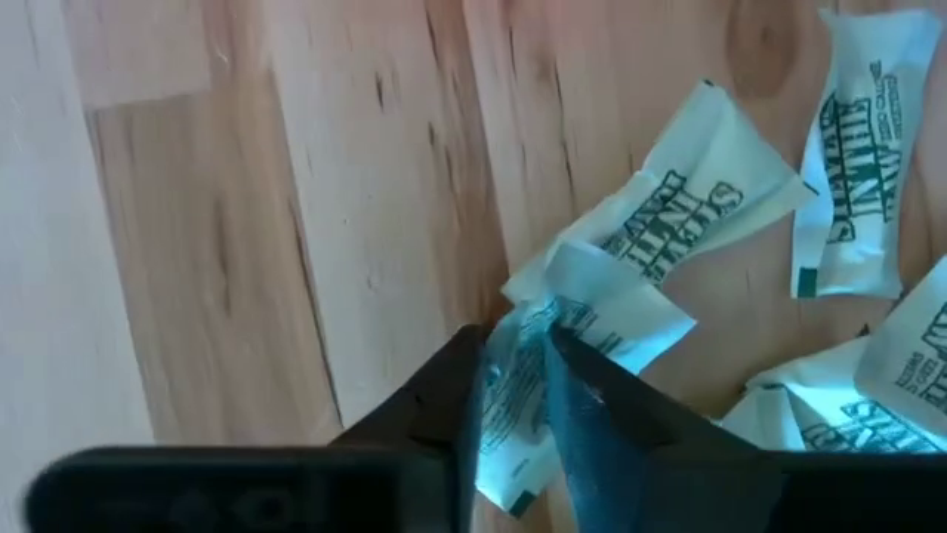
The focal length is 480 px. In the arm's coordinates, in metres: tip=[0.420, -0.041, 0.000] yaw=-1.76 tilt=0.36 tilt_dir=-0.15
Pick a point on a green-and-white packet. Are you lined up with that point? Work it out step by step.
Green-and-white packet: pixel (804, 412)
Where the gripper would land: (521, 354)
Offset right in the picture ≈ 0.061 m
Offset up in the picture ≈ -0.012 m
Picture right, in the arm's axes = (cos(yaw), sin(yaw)) = (cos(-1.76), sin(-1.76)) = (-0.188, -0.982)
Picture up, in the arm's axes = (-sin(yaw), cos(yaw)) = (0.982, -0.188)
Move = offset right · picture right + offset up · picture up = 0.061 · (-0.188, -0.982) + (-0.012) · (0.982, -0.188) = (-0.023, -0.058) m
New position = tip + move = (0.420, -0.041) + (-0.023, -0.058) = (0.397, -0.099) m
Length of the move = √((-0.023)² + (-0.058)²) = 0.062 m
Lined up (within 0.02 m)? 0.062 ≥ 0.02, so no
